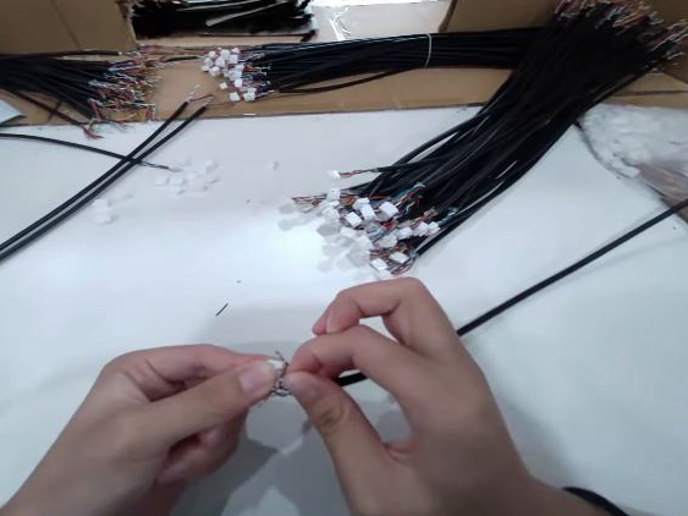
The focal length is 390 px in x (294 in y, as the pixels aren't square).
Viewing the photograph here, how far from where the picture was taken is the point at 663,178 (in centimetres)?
34.3

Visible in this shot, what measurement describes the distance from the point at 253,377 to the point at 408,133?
1.060 ft

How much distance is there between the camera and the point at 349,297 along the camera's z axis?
167mm

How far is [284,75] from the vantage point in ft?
1.213

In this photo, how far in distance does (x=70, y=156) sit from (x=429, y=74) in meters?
0.410

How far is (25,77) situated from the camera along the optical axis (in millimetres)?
316

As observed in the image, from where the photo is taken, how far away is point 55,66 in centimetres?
31.0

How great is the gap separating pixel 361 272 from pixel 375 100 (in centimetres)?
26.4

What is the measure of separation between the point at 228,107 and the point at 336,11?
1.165 feet

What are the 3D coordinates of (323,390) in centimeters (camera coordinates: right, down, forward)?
(-0.9, 6.5, 16.8)

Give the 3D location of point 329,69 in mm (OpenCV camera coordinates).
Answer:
(-13, -275, 383)

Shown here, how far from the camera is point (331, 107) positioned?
1.247 ft

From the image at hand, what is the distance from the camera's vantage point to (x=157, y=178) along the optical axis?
30.3 centimetres

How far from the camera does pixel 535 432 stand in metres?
0.243

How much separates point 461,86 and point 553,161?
0.161m

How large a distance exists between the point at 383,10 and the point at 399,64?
26.7 centimetres

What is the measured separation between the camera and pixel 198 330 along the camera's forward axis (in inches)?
9.73

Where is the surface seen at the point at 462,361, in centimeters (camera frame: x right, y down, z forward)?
(4.1, 4.6, 16.2)
